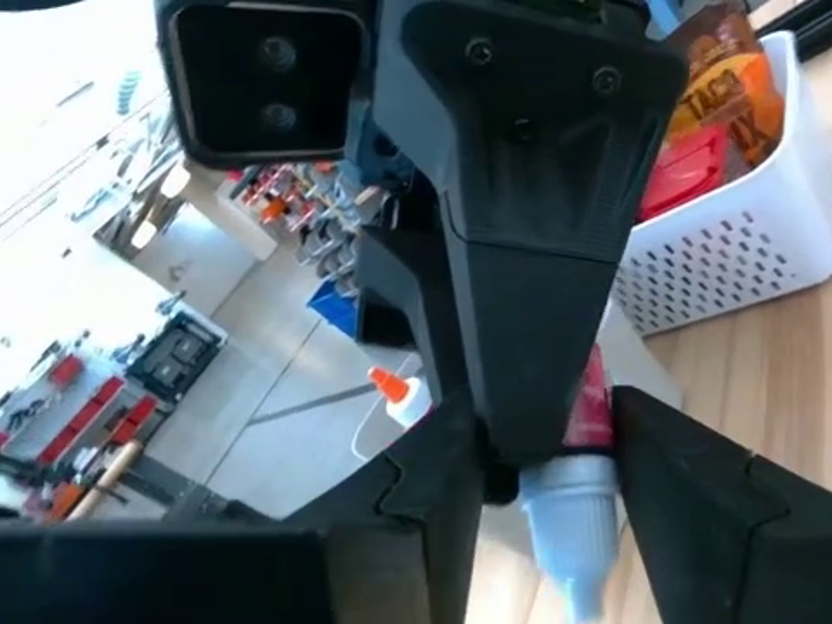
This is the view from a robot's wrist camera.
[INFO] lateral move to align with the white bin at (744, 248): Right by 0.116 m.
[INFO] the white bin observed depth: 0.290 m.
